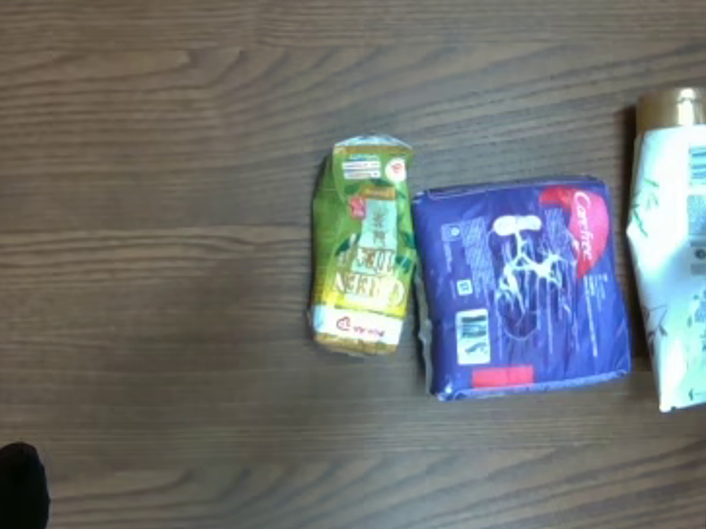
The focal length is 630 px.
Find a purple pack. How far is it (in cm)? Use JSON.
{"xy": [522, 302], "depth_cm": 37.8}
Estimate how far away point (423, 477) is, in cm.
42.9
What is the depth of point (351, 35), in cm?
44.1
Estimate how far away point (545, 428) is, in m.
0.435
